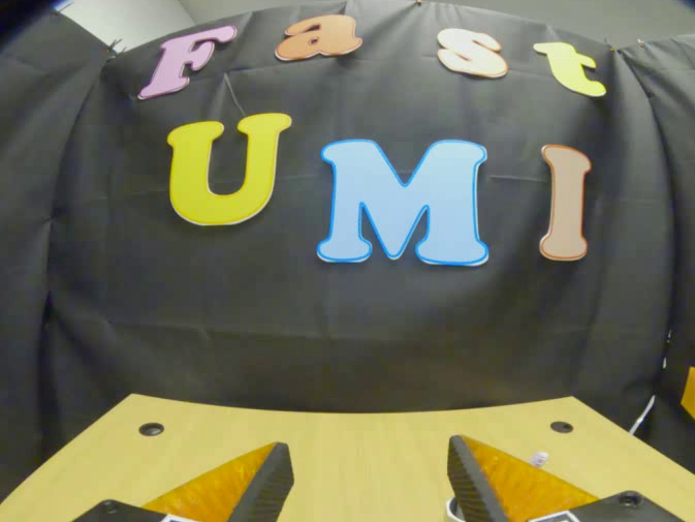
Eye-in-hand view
Please tell me the depth of the spot at pixel column 265, row 238 as seen from the camera. Use centimeters.
70.5
How much distance separates the camera from the spot at pixel column 334, row 325? Use centimeters.
69.8
How far is the spot at pixel column 113, row 259 from where the picture was taken? Use centimeters.
68.5
the depth at the spot at pixel column 541, row 295? Use centimeters.
71.0
The spot at pixel column 541, row 295 from the spot at pixel column 334, row 325, distance? Use centimeters.
51.2
